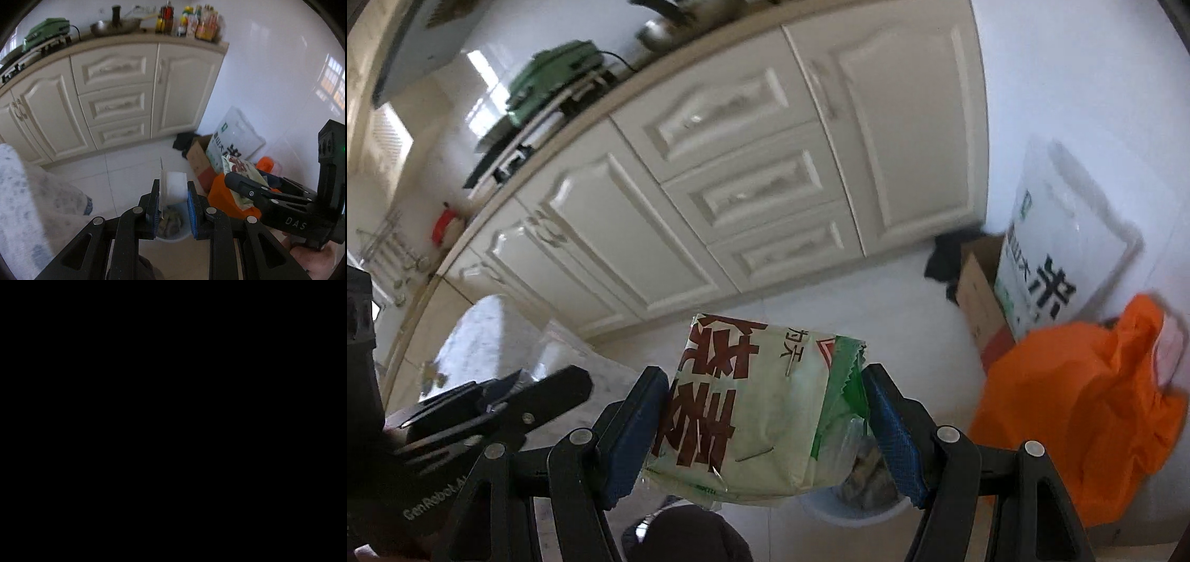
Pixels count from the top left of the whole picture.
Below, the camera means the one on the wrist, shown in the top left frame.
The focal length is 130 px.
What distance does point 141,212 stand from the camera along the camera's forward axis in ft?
0.251

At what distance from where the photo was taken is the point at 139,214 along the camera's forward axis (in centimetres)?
7.4

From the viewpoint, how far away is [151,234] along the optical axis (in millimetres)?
66

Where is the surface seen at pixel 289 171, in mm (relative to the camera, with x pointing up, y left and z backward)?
(-85, -480, -409)

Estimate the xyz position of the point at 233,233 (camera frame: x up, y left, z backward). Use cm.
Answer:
(-4.8, -3.5, -6.5)

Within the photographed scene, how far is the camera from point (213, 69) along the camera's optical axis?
58.3 centimetres

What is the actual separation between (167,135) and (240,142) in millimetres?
465

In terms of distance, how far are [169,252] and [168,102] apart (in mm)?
818

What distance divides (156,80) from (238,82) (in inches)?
16.13

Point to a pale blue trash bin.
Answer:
(173, 224)

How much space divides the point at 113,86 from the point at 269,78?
68.0 cm

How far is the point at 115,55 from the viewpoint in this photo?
38.9 cm

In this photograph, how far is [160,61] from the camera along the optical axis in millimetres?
478

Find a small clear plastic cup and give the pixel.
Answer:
(175, 187)

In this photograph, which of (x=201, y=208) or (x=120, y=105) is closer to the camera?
(x=201, y=208)

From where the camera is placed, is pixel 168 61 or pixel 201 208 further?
pixel 168 61

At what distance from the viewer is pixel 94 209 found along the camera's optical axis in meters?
0.691

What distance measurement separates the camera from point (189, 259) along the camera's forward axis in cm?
59.7

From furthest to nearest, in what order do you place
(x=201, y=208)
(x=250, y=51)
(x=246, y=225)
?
(x=250, y=51)
(x=201, y=208)
(x=246, y=225)
